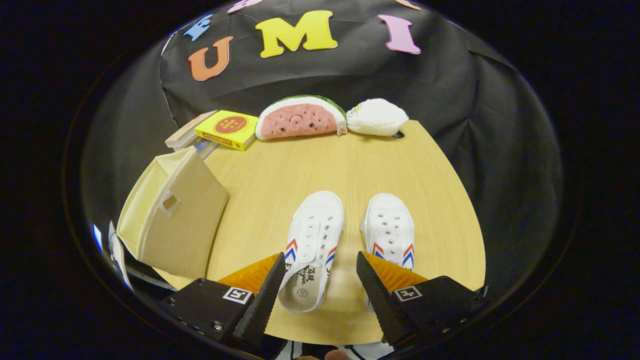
Is pixel (x=440, y=236) more remote from the camera than the watermelon plush near (x=300, y=120)? Answer yes or no.

no

I'm wondering how far the watermelon plush near (x=300, y=120) is from the small wooden bench near (x=350, y=170). Measure in millimeters. No need to be exact.

234mm

Find the distance between pixel (x=360, y=126) and the yellow box near (x=227, y=129). Measure in millimeters. No need to be exact.

466mm

How far back from the lens is pixel (x=430, y=82)? Measure in millimeters. No need to be exact.

465mm

